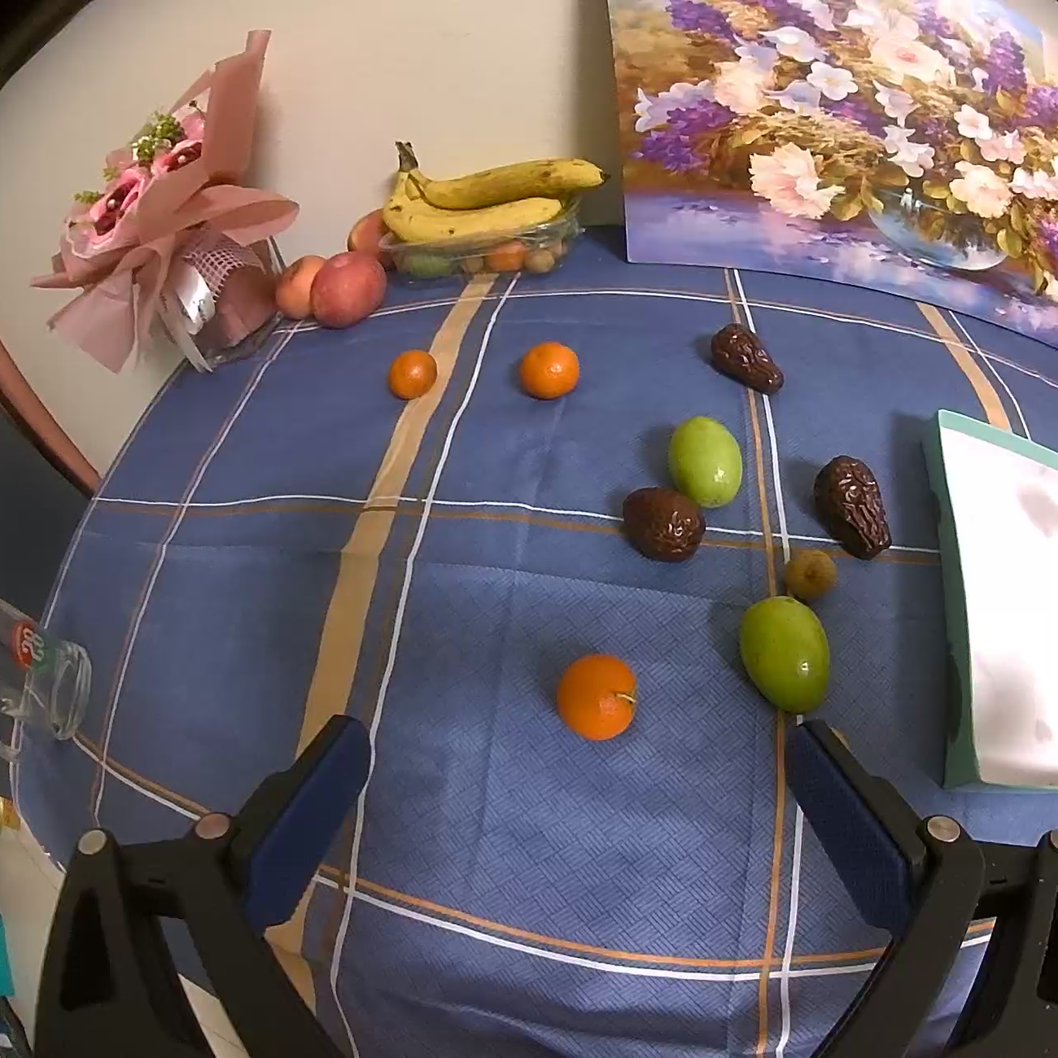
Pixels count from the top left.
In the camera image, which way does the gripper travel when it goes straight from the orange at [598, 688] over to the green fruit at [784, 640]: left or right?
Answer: right
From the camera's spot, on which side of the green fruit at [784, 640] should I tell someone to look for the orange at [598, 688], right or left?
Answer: left
